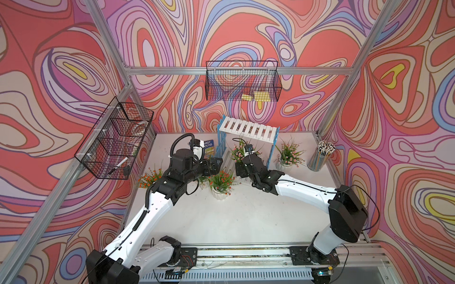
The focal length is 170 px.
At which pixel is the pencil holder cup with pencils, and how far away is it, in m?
(323, 149), 0.903 m
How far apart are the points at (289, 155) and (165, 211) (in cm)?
67.4
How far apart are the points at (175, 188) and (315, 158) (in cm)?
79.1
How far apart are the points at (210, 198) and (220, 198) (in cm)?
6.0
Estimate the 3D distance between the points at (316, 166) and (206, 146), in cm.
66.4
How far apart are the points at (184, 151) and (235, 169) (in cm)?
29.4
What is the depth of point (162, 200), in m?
0.487
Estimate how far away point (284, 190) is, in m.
0.567
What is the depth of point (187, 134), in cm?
53.7
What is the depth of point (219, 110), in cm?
113.5
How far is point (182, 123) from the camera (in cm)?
121.0
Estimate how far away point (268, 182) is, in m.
0.612
